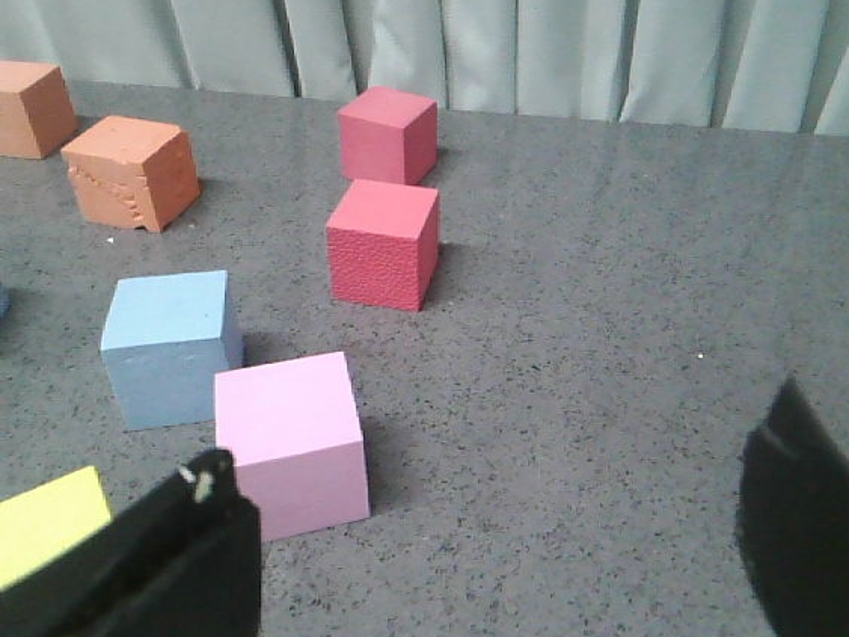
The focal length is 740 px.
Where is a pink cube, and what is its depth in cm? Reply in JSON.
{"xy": [287, 418], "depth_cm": 34.2}
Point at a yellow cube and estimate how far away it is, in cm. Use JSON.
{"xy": [49, 520], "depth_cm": 29.5}
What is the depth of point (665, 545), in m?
0.367
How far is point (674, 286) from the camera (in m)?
0.532
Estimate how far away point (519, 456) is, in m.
0.406
